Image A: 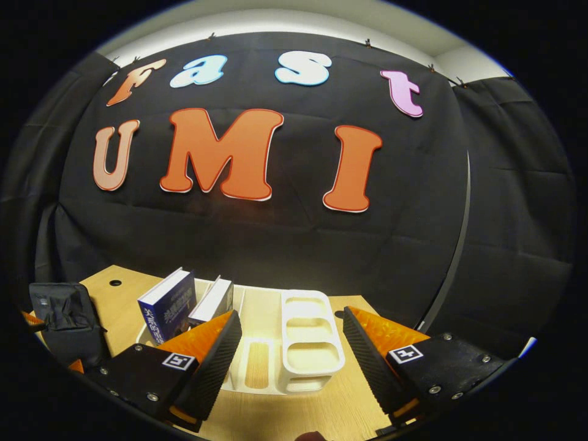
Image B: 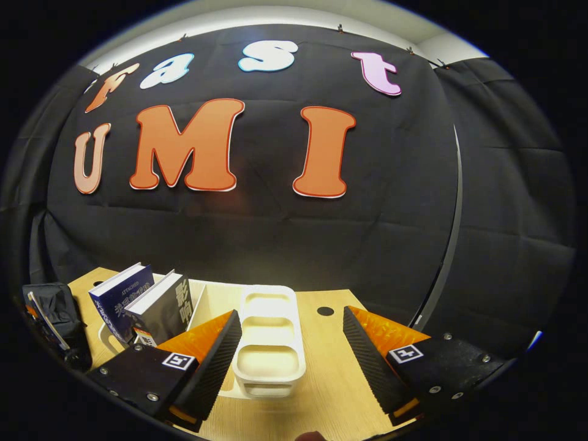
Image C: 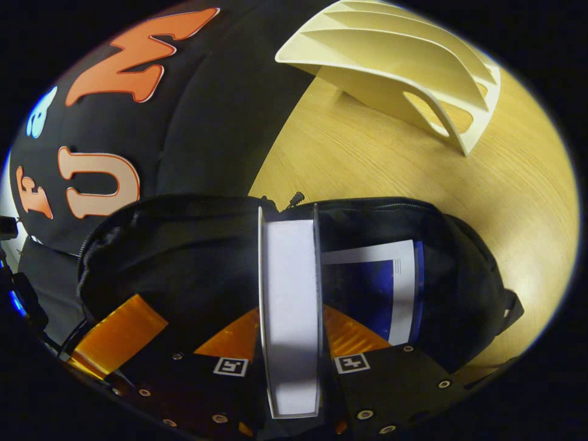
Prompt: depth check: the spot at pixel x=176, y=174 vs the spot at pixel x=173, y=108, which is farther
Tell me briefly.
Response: Probably the spot at pixel x=176, y=174.

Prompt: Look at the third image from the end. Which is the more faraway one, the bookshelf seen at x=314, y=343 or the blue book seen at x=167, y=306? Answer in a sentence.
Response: That's the bookshelf.

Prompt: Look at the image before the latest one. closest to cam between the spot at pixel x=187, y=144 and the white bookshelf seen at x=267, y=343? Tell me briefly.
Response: Closer: the white bookshelf seen at x=267, y=343

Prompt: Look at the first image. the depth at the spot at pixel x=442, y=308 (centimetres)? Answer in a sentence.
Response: I'd estimate 63.9 centimeters.

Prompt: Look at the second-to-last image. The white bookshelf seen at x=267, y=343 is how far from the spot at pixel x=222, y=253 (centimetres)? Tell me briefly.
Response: Roughly 39.8 centimeters.

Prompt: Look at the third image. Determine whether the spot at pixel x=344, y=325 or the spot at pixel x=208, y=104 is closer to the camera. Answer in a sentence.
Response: That would be the spot at pixel x=344, y=325.

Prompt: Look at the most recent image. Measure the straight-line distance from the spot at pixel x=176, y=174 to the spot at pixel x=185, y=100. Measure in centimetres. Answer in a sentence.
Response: The distance is about 24.8 centimeters.

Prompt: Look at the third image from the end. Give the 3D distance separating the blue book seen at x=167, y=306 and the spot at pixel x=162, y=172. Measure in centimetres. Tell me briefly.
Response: Roughly 46.9 centimeters.

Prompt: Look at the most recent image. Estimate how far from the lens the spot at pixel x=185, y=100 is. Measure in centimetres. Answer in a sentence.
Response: That's 33.2 centimeters.

